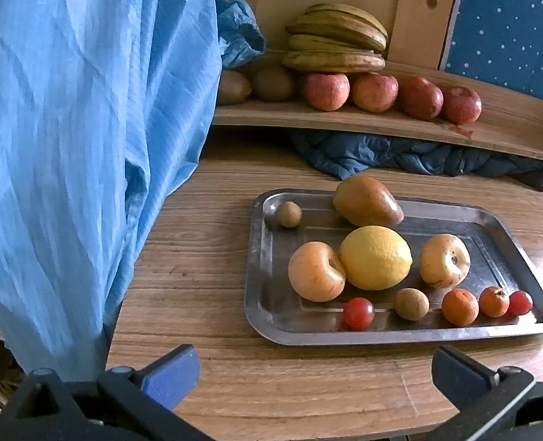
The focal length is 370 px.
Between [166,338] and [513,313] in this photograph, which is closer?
[166,338]

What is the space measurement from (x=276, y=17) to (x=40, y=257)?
1.433 feet

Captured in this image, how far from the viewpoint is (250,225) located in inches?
13.64

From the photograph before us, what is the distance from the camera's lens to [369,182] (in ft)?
1.169

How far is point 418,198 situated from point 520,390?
36.6cm

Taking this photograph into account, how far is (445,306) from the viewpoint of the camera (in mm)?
272

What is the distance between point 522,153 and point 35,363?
2.227 ft

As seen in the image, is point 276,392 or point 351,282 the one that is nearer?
point 276,392

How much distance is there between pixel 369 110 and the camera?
19.06 inches

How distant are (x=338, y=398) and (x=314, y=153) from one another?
1.090ft

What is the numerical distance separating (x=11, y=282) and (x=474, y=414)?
301 millimetres

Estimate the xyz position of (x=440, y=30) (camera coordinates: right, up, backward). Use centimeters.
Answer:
(25.1, 30.8, -47.1)

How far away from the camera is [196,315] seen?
0.276 m

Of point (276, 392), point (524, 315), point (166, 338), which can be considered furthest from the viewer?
point (524, 315)

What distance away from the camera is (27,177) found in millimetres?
222

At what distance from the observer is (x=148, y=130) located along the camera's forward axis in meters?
0.354

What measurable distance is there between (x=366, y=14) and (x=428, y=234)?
1.045 feet

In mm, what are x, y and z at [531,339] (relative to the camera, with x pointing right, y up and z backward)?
(236, -104, -258)

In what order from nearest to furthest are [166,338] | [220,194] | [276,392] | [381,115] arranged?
[276,392], [166,338], [220,194], [381,115]

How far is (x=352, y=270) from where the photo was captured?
0.286 m

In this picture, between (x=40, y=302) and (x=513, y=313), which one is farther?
(x=513, y=313)

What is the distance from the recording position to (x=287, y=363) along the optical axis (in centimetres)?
24.3

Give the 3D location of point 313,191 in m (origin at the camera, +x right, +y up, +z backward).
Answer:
(0.046, 0.033, -0.402)
